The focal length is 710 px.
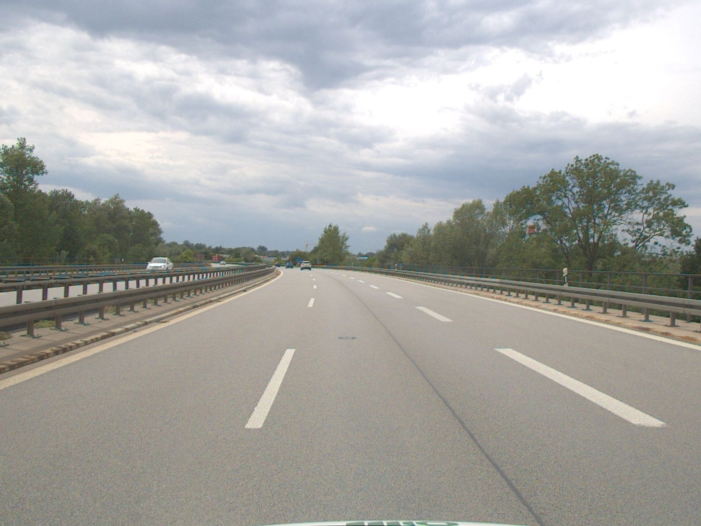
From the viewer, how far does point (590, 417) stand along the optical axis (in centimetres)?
687

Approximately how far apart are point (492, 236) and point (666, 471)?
75.8 meters

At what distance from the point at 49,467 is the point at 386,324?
487 inches

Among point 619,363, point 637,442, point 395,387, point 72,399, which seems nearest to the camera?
point 637,442

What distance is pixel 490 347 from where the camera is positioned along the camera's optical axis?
12390mm

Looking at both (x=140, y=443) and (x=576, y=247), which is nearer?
(x=140, y=443)

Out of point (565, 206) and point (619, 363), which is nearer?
point (619, 363)

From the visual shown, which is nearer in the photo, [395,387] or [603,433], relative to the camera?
[603,433]

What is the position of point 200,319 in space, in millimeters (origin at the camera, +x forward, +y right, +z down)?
(18795, -3951, 1421)

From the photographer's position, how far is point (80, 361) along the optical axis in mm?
10873

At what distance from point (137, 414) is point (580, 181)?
201 ft

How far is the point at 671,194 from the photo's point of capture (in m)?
63.2

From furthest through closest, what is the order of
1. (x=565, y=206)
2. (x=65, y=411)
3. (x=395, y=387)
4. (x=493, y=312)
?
(x=565, y=206) > (x=493, y=312) > (x=395, y=387) > (x=65, y=411)

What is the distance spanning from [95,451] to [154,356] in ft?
19.0

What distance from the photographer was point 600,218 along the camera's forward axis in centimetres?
6534

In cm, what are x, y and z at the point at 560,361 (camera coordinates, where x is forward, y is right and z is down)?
(1060, 316, 141)

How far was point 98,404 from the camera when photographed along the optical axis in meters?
7.52

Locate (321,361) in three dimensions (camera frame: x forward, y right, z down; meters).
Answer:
(10.66, -0.44, 1.42)

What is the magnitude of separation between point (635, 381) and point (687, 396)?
109 centimetres

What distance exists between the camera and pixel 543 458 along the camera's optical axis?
5449 mm

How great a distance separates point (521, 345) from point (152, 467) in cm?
876

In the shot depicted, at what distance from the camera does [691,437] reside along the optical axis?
5985mm

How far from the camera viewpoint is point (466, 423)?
6.60 metres
